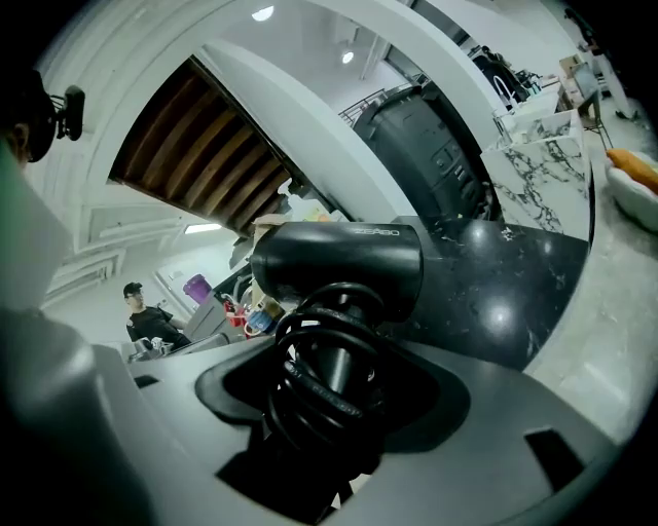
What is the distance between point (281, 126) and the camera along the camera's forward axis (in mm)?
1088

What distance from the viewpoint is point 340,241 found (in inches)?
4.33

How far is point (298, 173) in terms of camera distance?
2.175 meters

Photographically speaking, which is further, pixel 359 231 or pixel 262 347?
pixel 359 231

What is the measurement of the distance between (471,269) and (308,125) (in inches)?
38.45

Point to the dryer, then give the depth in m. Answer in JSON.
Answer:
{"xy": [339, 262], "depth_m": 0.108}

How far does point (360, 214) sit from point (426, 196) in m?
0.690

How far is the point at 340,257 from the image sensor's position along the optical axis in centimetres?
10.8

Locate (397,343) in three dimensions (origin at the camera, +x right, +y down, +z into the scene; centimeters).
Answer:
(4.0, 4.7, 7.9)

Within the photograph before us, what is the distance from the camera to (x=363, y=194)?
94.5 centimetres

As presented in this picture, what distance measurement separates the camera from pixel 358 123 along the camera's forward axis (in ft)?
2.289

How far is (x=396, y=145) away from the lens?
0.677 metres

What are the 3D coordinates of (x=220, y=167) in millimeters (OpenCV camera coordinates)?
(-1207, -1057, 1390)

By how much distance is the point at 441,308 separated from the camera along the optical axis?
0.161 metres

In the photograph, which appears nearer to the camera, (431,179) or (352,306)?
(352,306)

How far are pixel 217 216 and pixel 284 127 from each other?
1556mm

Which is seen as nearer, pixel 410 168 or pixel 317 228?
pixel 317 228
